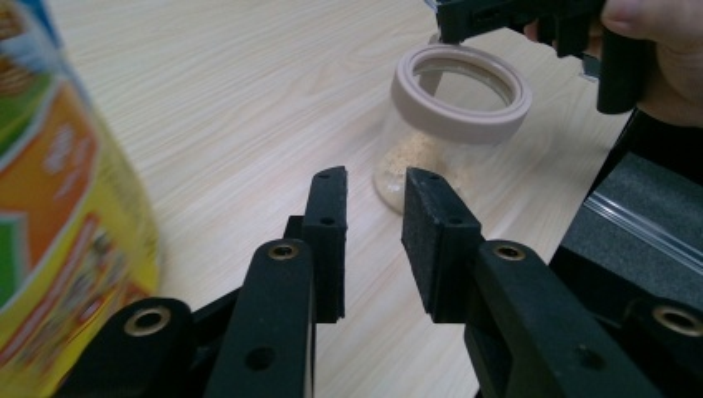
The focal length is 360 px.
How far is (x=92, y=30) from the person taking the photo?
369mm

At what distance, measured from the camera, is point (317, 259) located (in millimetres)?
81

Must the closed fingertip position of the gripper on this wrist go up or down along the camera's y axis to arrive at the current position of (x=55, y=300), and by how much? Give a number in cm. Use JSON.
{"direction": "down", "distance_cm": 2.6}

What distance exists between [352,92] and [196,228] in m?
0.195

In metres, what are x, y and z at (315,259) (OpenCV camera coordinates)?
(-0.008, 0.014, 0.081)

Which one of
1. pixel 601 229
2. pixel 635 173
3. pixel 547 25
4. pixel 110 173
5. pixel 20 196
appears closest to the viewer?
pixel 20 196

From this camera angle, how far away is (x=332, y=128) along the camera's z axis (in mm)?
311

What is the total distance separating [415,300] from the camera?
0.718 ft

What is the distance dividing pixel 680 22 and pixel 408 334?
0.212 metres

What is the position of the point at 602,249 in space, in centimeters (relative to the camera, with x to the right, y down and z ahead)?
(75.3, 15.0, 106.8)

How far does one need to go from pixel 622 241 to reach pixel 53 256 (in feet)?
4.443

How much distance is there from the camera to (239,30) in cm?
39.9

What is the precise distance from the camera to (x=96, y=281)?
138 millimetres

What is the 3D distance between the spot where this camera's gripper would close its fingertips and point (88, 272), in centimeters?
11.0

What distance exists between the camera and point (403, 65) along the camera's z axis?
208 millimetres

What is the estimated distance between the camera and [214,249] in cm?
22.6

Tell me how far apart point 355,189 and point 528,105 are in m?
0.127

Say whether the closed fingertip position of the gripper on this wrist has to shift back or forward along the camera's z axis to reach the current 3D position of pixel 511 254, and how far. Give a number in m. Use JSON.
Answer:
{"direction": "back", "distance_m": 0.039}

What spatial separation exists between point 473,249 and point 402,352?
14.1 centimetres

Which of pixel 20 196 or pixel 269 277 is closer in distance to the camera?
pixel 269 277

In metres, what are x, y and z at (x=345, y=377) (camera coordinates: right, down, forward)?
(-0.003, 0.093, 0.188)

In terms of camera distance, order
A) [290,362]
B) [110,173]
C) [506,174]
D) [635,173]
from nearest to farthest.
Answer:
[290,362]
[110,173]
[506,174]
[635,173]

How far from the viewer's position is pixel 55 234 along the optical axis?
114mm

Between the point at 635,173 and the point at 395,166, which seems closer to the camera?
the point at 395,166

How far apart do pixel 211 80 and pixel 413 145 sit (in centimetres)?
22.3

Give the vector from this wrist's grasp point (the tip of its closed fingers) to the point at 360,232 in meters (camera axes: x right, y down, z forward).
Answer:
(-0.003, 0.015, 0.132)

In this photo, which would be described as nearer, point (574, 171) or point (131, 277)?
point (131, 277)
